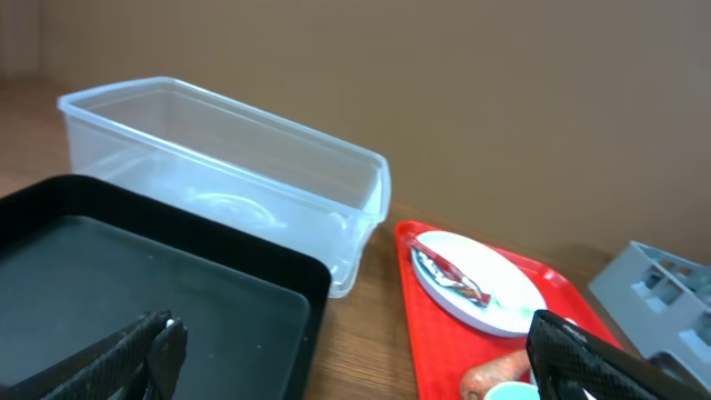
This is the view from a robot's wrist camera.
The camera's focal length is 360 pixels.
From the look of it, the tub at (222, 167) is 311 mm from the camera.
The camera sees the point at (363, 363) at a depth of 317 mm.
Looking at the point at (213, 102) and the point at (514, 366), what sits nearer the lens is the point at (514, 366).
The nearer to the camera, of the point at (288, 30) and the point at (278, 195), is the point at (278, 195).
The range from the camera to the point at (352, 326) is 350 mm.
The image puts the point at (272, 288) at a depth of 354 mm.
